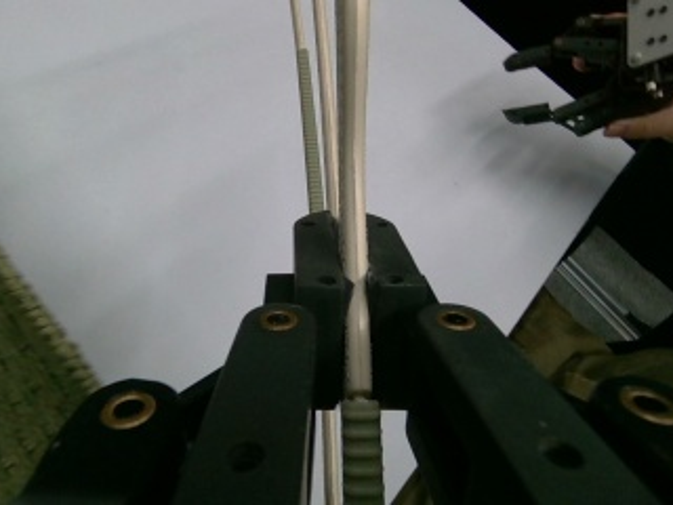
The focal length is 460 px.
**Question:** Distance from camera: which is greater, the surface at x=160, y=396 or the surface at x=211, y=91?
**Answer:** the surface at x=211, y=91

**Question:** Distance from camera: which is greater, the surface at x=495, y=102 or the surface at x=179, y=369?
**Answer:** the surface at x=495, y=102

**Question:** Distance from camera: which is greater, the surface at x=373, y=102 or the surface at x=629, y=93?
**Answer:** the surface at x=373, y=102

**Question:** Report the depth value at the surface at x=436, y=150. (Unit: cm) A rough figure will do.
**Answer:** 46 centimeters

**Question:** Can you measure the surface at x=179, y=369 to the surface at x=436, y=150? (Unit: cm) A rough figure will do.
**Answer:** 32 centimeters

